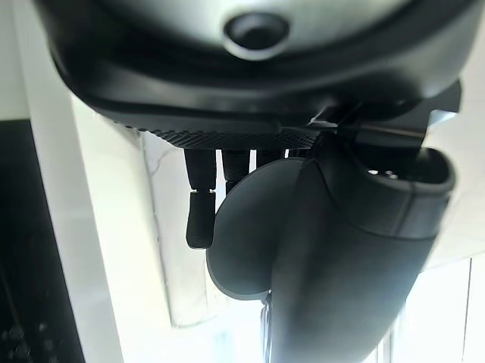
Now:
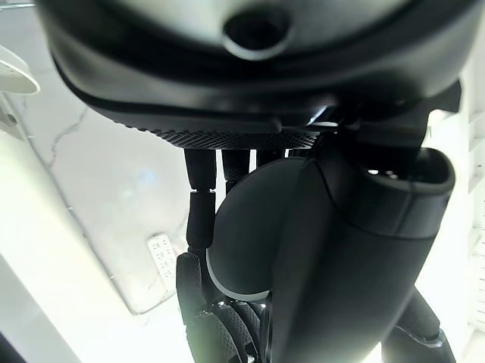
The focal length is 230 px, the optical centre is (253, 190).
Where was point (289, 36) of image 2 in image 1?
on the gripper
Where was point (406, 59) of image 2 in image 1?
on the gripper
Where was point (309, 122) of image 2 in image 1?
on the gripper
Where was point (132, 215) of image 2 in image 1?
hidden
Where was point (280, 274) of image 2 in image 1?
on the gripper
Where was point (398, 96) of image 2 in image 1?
on the gripper
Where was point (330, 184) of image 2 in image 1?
on the gripper
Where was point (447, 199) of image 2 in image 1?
on the gripper
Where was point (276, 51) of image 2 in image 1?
on the gripper
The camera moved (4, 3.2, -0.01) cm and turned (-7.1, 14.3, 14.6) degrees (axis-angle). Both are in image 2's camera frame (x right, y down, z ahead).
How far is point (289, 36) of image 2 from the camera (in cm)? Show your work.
Match in image 1: it moves with the camera, so can't triangulate
Depth ≈ 4.8 cm
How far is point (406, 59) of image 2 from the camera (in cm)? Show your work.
Match in image 1: it moves with the camera, so can't triangulate
Depth ≈ 4.6 cm
